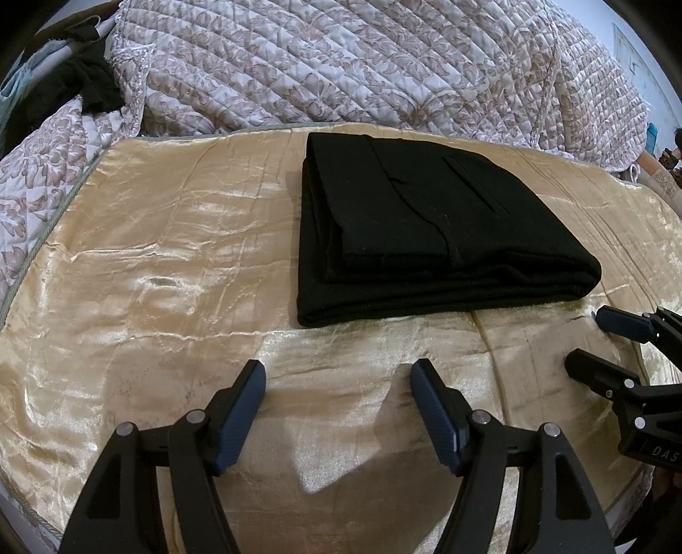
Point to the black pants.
(431, 231)
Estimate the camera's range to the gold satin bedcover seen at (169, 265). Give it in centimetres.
Somewhere near 16.1 centimetres.
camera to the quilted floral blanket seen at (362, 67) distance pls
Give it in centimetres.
Its depth is about 31.8 centimetres.
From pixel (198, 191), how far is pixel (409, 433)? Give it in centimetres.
25.4 centimetres
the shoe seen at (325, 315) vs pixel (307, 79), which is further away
I can't tell, because I don't see any shoe.
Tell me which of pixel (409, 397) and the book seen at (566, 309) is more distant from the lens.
This photo doesn't show any book.
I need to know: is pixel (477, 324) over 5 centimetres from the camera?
yes
